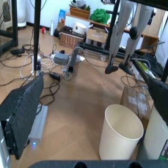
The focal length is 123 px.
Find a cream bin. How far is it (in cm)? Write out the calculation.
Position in the image: (120, 135)
Edge pixels: (102, 130), (141, 137)
Size in pixels = √((141 − 102)² + (137 − 130)²) = 40 px
Actual size ≈ 21.9 cm
Distance from the camera = focal length × actual size / size in pixels = 123 × 21.9 / 40 = 67.3 cm
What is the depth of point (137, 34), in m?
1.247
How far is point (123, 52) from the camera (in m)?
2.102
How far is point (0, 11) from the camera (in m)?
1.890
